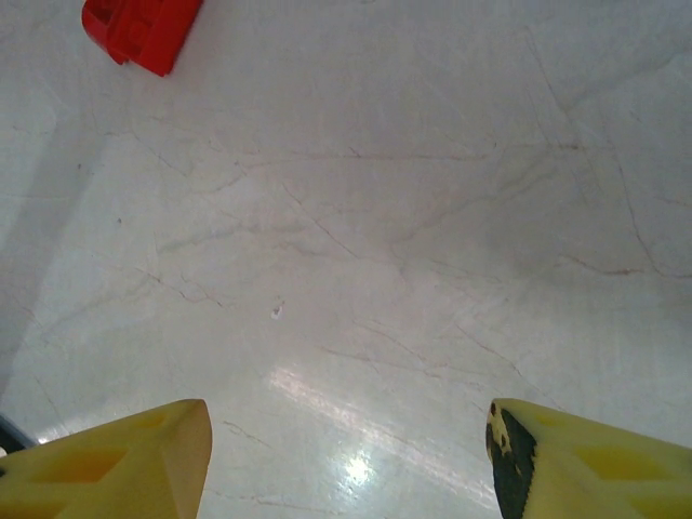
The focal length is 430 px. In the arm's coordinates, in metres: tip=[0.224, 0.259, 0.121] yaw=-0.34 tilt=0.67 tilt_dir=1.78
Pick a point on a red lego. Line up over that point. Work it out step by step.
Red lego: at (141, 27)
Going straight down, the gripper lands at: (440, 360)
Offset right in the picture ~ -0.165 m
Offset up in the picture ~ 0.191 m
Picture right, in the arm's axes = (cos(yaw), sin(yaw)) = (cos(-0.34), sin(-0.34)) = (0.943, -0.333)
Picture up, in the arm's axes = (-sin(yaw), cos(yaw)) = (0.333, 0.943)
Move = offset right * picture right + offset up * picture up = -0.165 * (0.943, -0.333) + 0.191 * (0.333, 0.943) = (-0.092, 0.235) m
Goal = tip + move = (0.224, 0.259) + (-0.092, 0.235) = (0.132, 0.494) m
Length of the move = sqrt((-0.092)**2 + 0.235**2) = 0.252 m
Lined up to begin with (within 0.02 m)? 0.252 >= 0.02, so no
